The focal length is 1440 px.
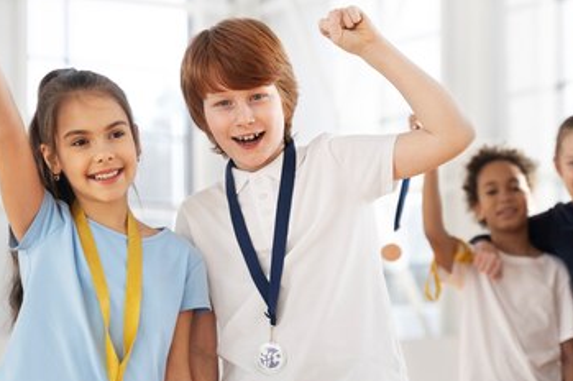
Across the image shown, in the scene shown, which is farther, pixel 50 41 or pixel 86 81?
pixel 50 41

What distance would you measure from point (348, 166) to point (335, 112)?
10953 millimetres

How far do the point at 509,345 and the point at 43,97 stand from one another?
162cm

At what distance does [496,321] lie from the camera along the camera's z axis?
3609 mm

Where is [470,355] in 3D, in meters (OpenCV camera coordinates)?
(0.47, 0.42, 3.67)

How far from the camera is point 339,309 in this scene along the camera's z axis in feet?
7.41

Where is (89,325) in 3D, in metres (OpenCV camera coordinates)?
(-0.31, 0.21, 2.25)

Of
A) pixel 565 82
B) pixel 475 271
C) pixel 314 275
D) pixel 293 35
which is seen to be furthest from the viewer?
pixel 293 35

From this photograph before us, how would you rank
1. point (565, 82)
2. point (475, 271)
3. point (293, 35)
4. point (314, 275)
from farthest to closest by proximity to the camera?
1. point (293, 35)
2. point (565, 82)
3. point (475, 271)
4. point (314, 275)

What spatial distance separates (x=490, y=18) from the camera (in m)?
11.7

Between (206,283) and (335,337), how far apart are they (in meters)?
0.23

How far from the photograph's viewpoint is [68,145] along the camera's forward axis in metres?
2.34

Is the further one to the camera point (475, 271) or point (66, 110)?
point (475, 271)

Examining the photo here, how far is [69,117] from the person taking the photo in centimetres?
235

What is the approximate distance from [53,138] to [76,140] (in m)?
0.04

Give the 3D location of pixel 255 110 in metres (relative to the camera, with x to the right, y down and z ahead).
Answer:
(-0.05, -0.13, 2.30)

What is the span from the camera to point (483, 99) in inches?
456

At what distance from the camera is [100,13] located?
14534mm

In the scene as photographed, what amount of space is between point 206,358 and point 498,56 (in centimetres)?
959

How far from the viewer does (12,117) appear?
2.21m

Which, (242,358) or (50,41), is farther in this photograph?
(50,41)

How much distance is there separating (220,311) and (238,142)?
0.28 metres

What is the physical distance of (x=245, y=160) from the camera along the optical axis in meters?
2.33
